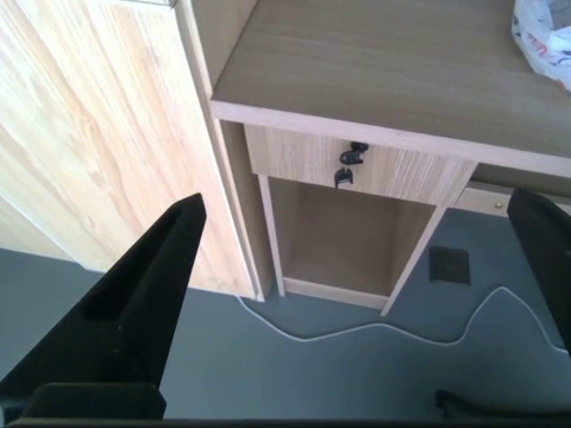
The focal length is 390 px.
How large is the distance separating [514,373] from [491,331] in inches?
4.62

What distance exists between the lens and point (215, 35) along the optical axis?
432 millimetres

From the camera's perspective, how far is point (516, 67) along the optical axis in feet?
1.56

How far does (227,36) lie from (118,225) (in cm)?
44.8

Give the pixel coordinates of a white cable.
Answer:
[333, 334]

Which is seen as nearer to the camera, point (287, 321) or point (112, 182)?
point (112, 182)

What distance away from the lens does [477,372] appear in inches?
37.88

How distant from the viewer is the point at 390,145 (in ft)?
1.46

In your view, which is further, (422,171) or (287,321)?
(287,321)

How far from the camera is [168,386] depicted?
0.99 metres

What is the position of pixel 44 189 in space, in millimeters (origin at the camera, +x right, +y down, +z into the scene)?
(-414, -41, 709)

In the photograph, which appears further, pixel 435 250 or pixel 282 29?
pixel 435 250

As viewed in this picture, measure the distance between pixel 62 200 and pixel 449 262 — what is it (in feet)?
3.23

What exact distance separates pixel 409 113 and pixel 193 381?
854mm

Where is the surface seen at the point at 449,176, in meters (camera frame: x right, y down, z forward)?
(0.217, -0.049, 0.493)

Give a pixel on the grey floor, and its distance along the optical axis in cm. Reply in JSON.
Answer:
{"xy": [295, 386], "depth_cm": 96.5}

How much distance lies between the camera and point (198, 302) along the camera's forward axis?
1095 mm

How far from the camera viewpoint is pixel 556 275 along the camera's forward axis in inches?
3.91

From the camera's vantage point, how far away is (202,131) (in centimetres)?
47.9
